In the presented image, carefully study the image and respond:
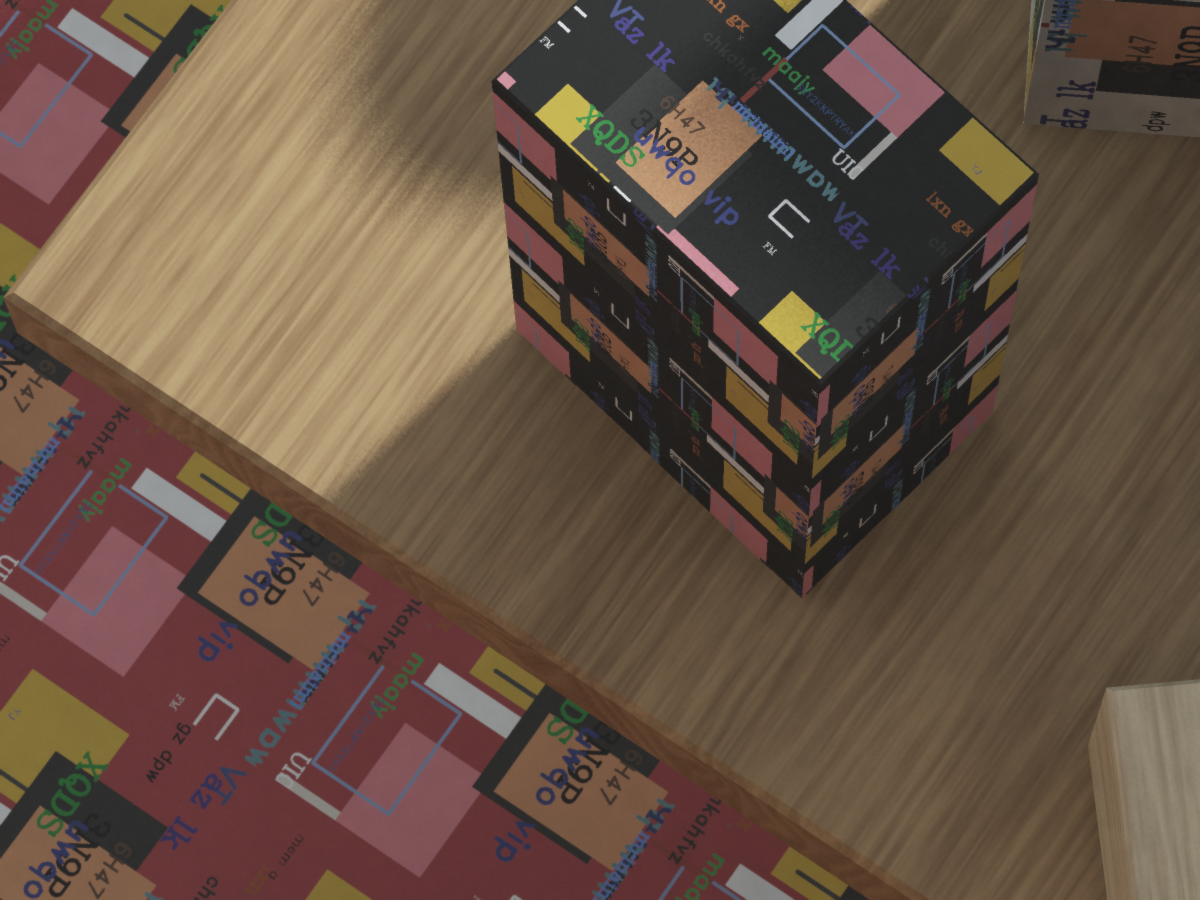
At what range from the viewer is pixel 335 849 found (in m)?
2.000

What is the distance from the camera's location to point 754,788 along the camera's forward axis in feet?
3.639

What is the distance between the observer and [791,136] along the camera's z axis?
98.9 centimetres

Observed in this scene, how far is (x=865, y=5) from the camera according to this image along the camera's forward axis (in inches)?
45.97

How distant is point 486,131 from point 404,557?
0.354 ft

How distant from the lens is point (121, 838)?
6.570ft

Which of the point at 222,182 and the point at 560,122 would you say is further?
the point at 222,182

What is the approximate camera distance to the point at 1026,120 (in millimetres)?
1154

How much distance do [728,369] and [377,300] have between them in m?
0.151

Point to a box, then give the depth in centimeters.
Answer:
(762, 254), 98.1 centimeters

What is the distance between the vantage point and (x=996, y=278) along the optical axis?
1029 millimetres

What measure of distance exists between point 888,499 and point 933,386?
60mm

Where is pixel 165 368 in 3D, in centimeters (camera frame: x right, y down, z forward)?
(-10.3, -1.9, 114.2)

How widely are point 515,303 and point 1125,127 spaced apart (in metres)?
0.154

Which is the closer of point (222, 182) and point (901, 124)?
point (901, 124)

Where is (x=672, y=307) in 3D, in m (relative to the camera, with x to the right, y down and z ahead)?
(0.015, -0.030, 1.017)

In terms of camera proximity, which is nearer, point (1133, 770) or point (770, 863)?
point (1133, 770)

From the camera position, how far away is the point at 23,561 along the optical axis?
2040 millimetres
